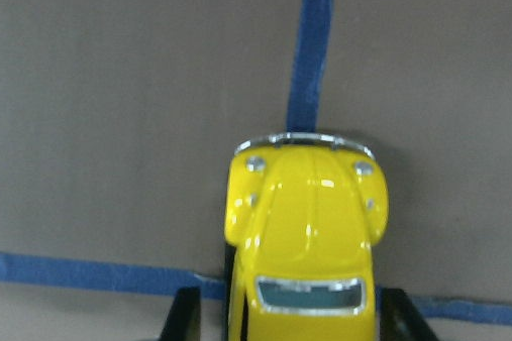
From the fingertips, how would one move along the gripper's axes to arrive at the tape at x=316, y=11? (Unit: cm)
Right 0.8 cm / up 10.0 cm / back 0.1 cm.
